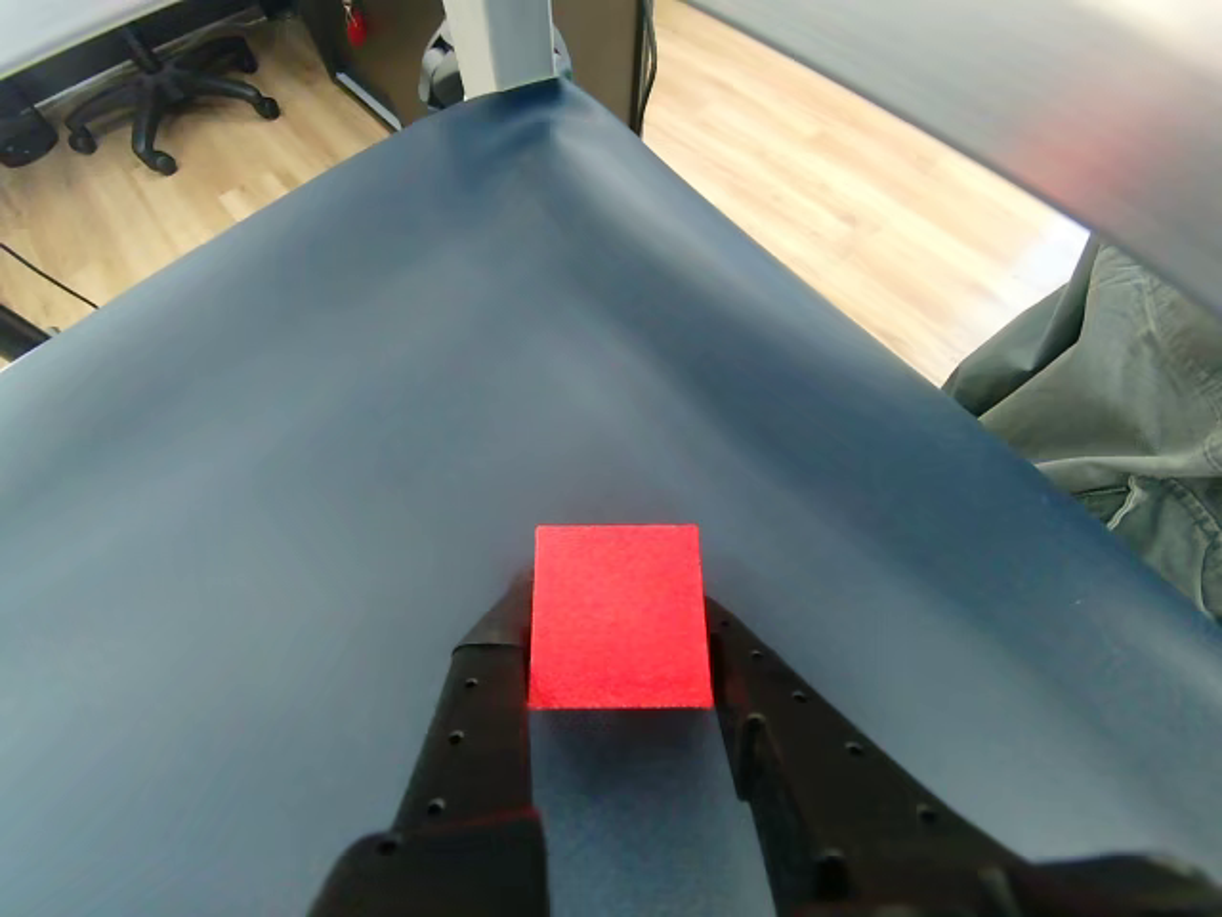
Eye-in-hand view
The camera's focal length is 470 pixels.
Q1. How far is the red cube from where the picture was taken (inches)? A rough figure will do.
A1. 4

